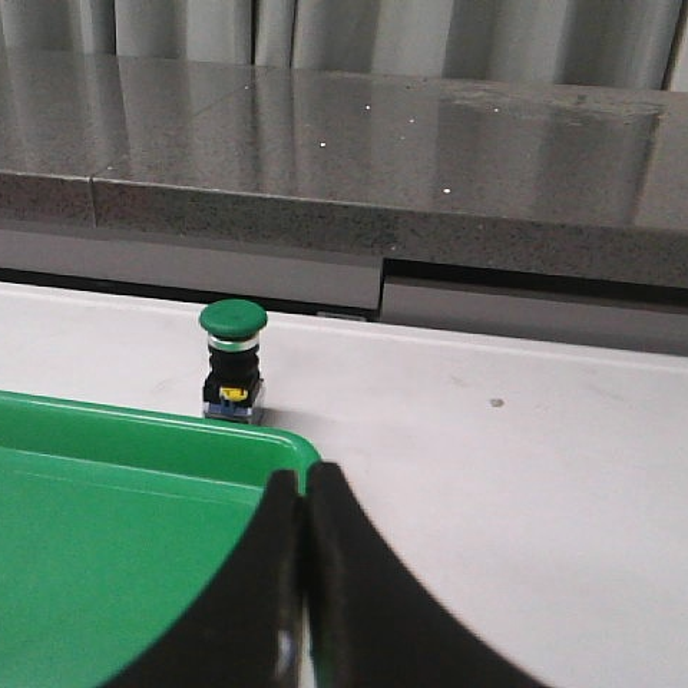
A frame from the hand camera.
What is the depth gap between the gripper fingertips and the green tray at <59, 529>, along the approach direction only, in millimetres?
194 mm.
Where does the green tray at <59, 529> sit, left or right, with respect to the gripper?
The answer is left.
